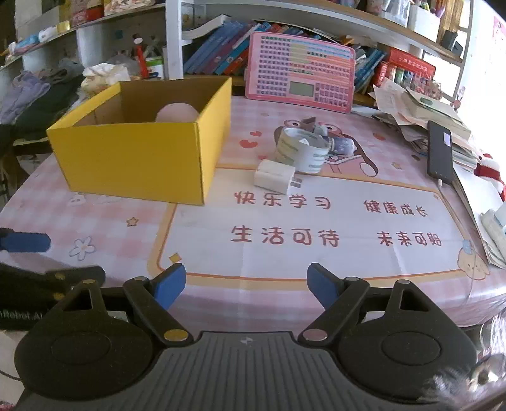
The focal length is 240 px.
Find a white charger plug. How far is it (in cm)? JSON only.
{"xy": [274, 176], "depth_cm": 32.3}
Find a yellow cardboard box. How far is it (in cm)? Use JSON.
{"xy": [136, 158], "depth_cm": 26.1}
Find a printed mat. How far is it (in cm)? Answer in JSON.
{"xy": [316, 227], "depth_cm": 29.4}
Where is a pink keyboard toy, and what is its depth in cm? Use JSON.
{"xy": [300, 70], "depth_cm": 57.4}
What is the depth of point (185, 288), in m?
0.23
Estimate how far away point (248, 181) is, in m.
0.35
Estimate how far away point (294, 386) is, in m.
0.04
